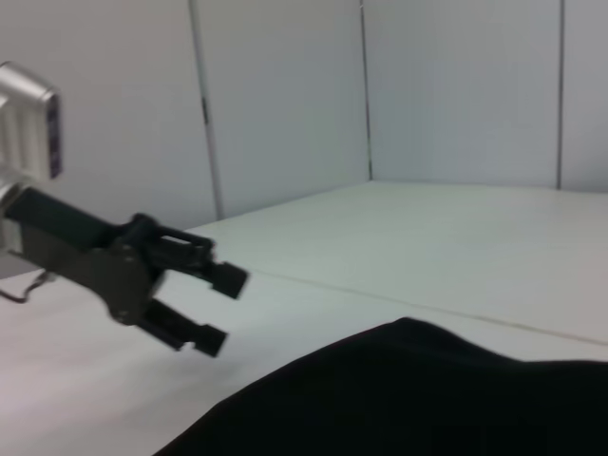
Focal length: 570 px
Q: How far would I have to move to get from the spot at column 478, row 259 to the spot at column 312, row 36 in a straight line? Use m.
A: ~0.620 m
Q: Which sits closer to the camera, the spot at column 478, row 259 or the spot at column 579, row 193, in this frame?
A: Should be the spot at column 478, row 259.
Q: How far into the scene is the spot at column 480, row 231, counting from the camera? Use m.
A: Somewhere near 0.780 m.
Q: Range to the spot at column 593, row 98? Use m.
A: That's 0.920 m.
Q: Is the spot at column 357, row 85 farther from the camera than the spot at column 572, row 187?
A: yes
